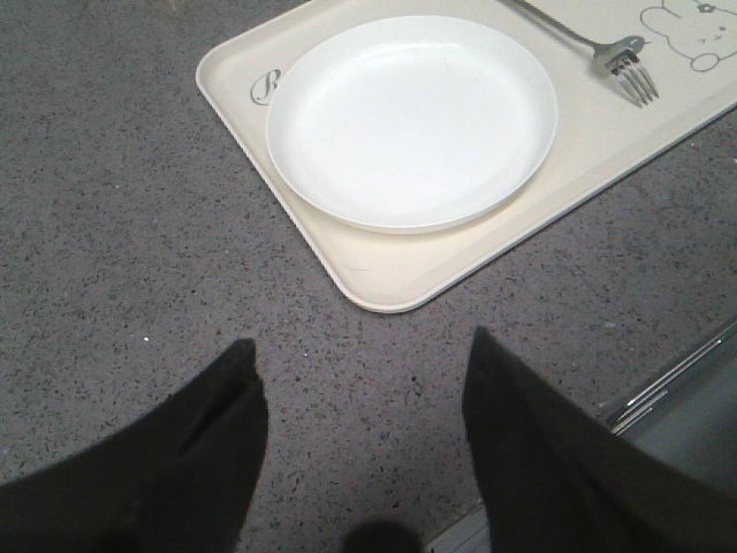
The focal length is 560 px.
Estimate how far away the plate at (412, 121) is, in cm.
35.3
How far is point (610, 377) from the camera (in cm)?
27.5
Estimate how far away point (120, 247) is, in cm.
35.3
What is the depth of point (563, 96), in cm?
37.4
